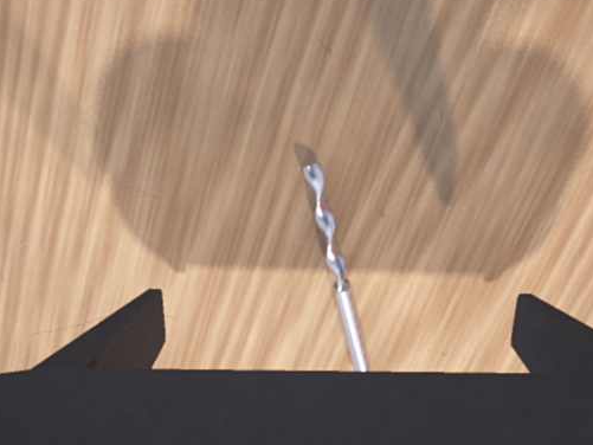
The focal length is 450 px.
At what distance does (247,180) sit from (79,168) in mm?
59

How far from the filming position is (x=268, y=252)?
16.4 cm

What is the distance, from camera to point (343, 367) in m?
0.17

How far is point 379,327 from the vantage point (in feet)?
0.56

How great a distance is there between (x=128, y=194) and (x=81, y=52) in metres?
0.05

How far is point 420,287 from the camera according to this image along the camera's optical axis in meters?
0.16

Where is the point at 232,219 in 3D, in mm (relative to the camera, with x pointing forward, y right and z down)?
(161, -23, -1)

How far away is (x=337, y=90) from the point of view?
0.483 feet

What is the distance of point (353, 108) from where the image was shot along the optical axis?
14.8 cm

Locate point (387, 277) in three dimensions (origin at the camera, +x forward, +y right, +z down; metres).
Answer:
(0.164, 0.034, 0.020)

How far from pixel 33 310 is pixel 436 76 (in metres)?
0.17

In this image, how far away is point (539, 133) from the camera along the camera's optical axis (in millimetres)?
147

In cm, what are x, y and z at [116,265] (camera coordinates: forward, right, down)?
(16.8, -6.6, 1.6)

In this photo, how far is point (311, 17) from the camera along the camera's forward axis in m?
0.14

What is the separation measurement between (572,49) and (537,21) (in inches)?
0.56

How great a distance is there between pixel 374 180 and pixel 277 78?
1.85 inches

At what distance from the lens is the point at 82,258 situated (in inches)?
6.63
